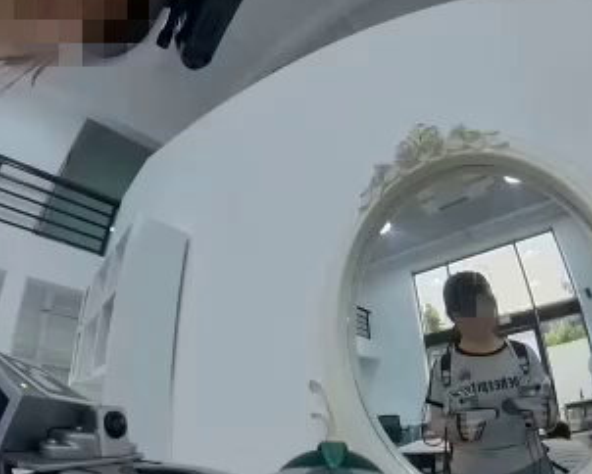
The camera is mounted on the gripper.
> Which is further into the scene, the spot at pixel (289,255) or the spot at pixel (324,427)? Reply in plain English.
I think the spot at pixel (289,255).
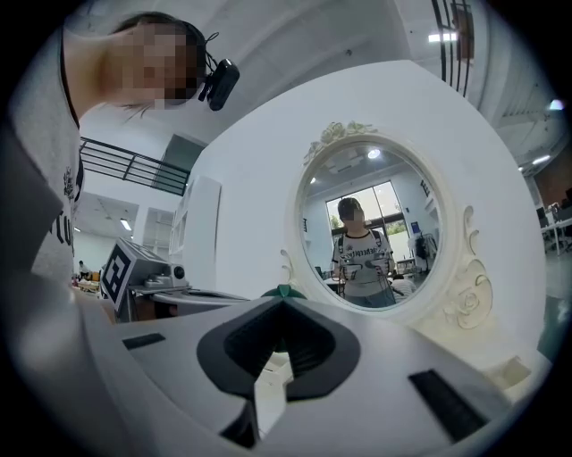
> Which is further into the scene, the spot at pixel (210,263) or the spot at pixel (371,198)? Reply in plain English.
I think the spot at pixel (210,263).
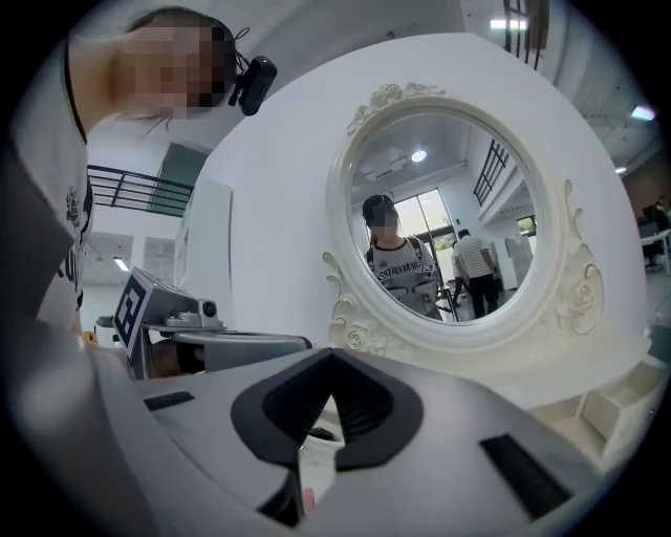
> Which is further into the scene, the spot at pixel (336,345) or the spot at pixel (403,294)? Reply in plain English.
I think the spot at pixel (336,345).
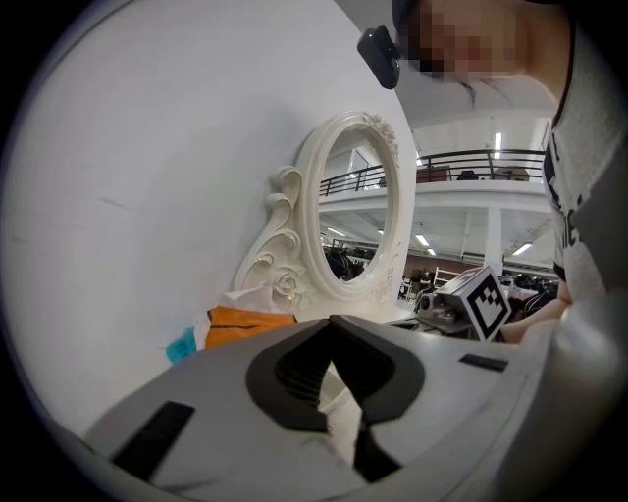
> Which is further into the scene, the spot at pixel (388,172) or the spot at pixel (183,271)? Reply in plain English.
I think the spot at pixel (388,172).
